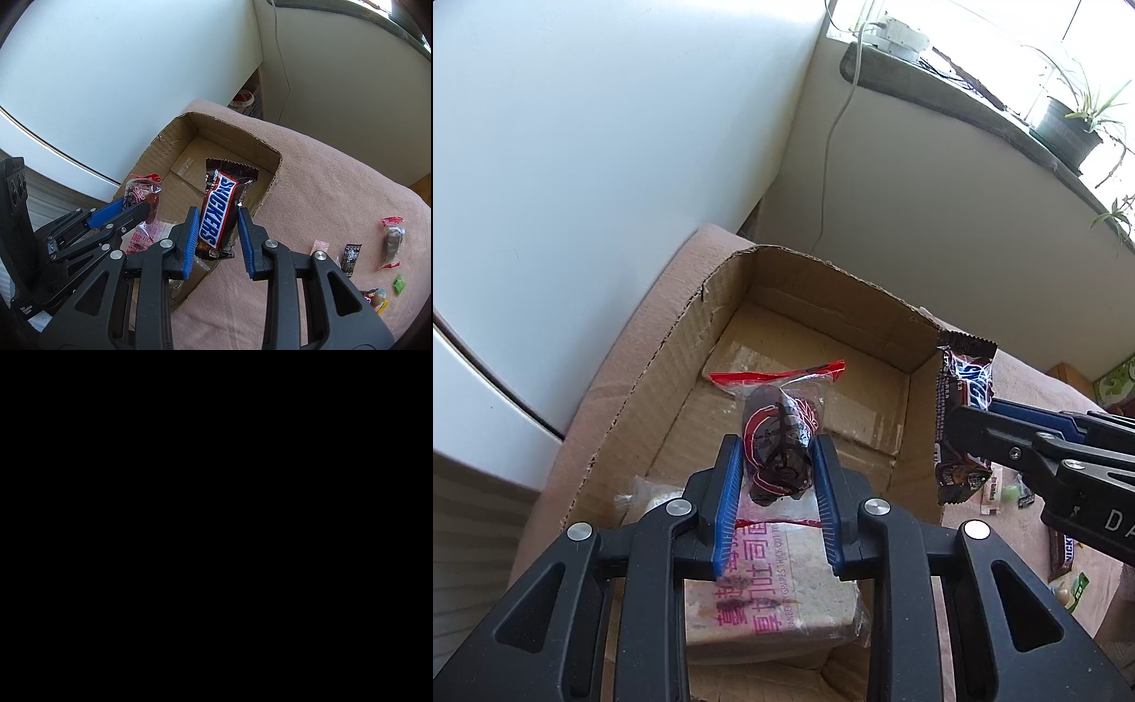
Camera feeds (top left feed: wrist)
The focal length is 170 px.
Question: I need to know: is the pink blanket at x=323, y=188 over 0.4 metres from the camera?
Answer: No

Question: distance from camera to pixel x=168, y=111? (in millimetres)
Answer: The camera is 305 millimetres from pixel x=168, y=111.

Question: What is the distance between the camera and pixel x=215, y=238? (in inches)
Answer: It's 4.4 inches away.

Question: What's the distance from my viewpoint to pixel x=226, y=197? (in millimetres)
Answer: It's about 115 millimetres away.

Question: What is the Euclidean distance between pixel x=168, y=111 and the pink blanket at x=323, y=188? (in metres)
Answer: My estimate is 0.303 metres.

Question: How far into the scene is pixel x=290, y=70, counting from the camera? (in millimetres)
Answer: 472 millimetres, roughly.

